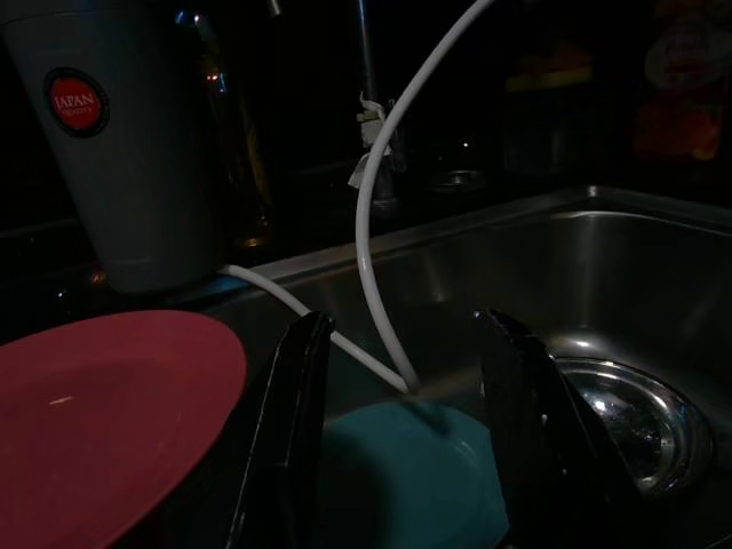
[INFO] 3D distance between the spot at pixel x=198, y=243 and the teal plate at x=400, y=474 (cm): 28.2
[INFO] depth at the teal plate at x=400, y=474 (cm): 44.3
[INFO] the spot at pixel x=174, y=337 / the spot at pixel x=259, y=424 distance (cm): 22.9
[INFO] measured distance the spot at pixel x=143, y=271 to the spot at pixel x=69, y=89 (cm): 14.0
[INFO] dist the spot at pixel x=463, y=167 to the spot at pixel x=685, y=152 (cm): 24.6
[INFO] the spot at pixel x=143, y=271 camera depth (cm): 37.9
